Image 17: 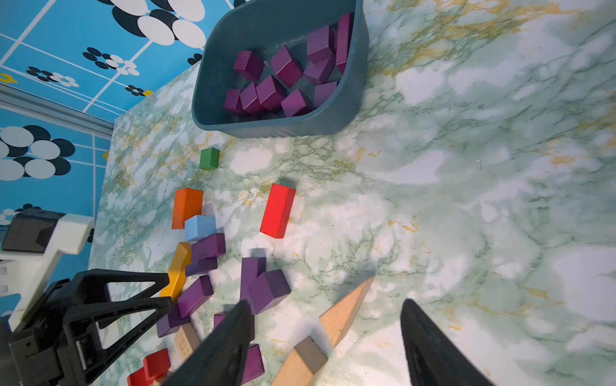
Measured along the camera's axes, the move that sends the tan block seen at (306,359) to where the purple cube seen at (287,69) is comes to 1.2 inches left, 11.7 inches up and 3.3 inches forward.
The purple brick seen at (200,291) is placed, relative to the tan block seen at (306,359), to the left in this shot.
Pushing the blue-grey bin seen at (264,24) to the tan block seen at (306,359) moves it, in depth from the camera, closer
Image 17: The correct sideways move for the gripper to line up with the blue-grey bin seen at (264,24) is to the left.
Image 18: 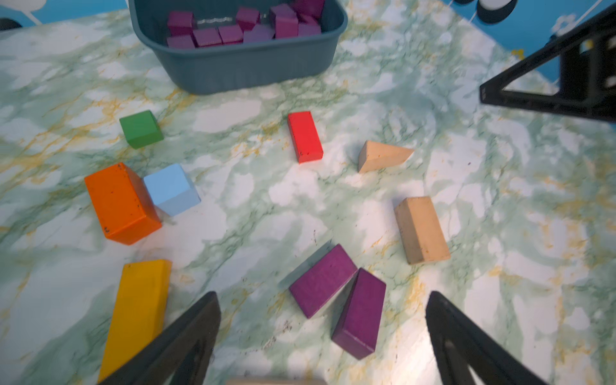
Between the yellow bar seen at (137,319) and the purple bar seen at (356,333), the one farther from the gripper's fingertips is the yellow bar.
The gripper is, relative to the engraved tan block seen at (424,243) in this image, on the left.
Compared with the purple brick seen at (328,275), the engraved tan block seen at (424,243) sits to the right in the photo.
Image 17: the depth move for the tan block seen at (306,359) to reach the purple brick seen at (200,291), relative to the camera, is farther
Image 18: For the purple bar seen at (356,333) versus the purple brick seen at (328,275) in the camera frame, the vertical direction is down.
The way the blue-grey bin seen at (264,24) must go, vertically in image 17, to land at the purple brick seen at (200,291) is down.
